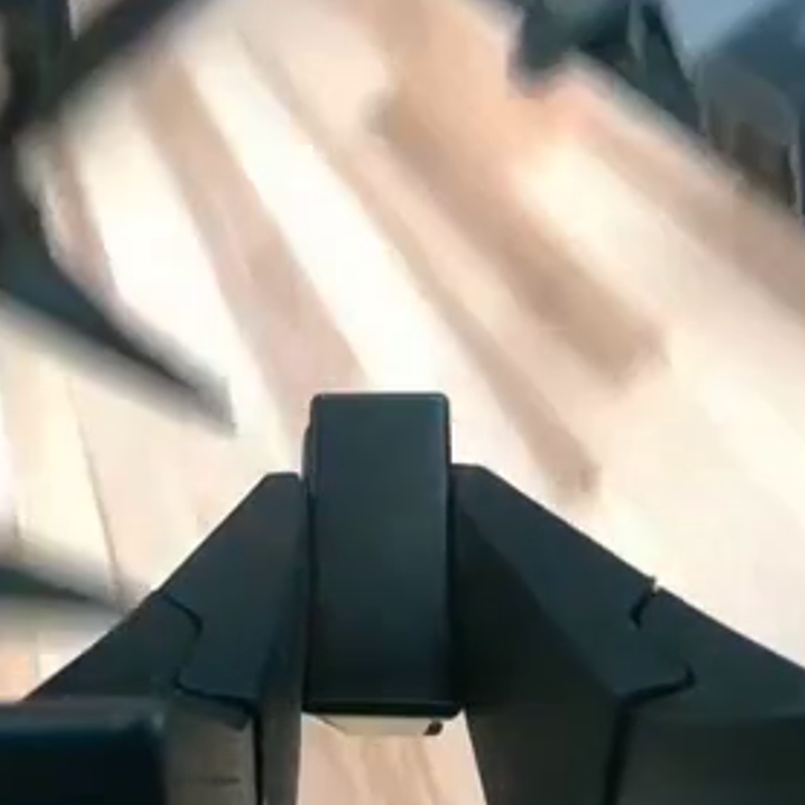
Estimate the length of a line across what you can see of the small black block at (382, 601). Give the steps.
Real span ~ 3.4 cm
Endpoints: (382, 395), (382, 731)
Apparent span = 731 - 395 = 336 px
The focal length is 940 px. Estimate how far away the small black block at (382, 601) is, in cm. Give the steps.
Distance = focal length * real span / apparent span = 940 * 3.4 / 336 = 9.5 cm
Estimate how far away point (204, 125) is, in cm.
58.0
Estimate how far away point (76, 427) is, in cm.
48.1
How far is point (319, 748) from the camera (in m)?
0.305
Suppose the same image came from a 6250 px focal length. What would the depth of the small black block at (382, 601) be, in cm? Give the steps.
Distance = focal length * real span / apparent span = 6250 * 3.4 / 336 = 63.2 cm
